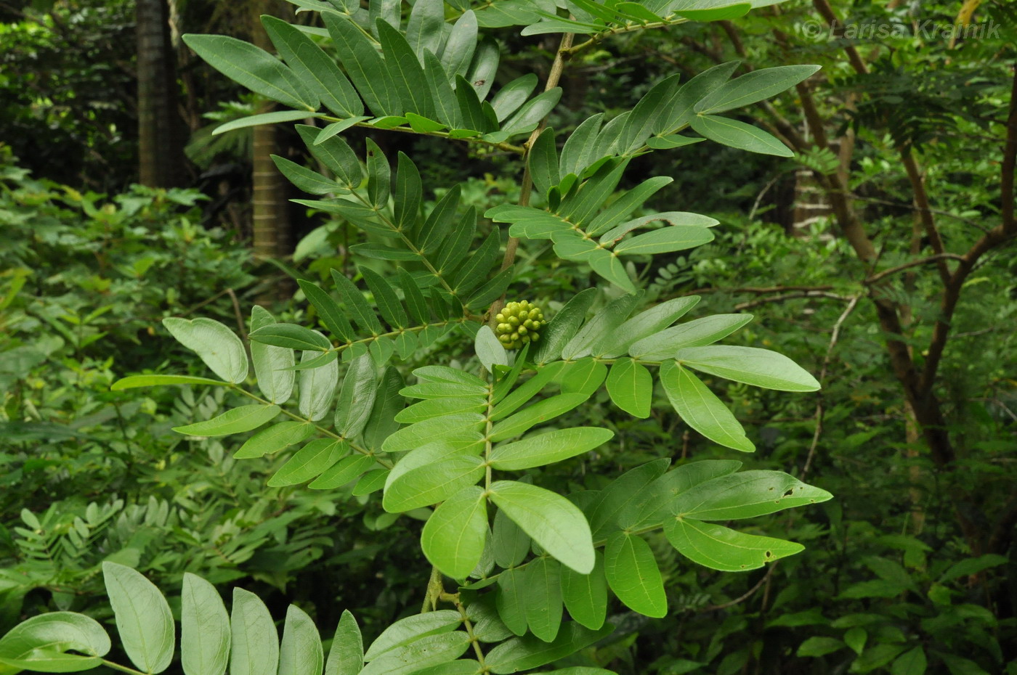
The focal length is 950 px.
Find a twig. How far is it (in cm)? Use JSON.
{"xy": [821, 377], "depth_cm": 88.8}
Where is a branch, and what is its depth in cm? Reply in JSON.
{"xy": [790, 298], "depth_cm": 101.8}
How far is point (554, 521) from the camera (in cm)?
38.4
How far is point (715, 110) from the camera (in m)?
0.477
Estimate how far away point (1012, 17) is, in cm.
77.4
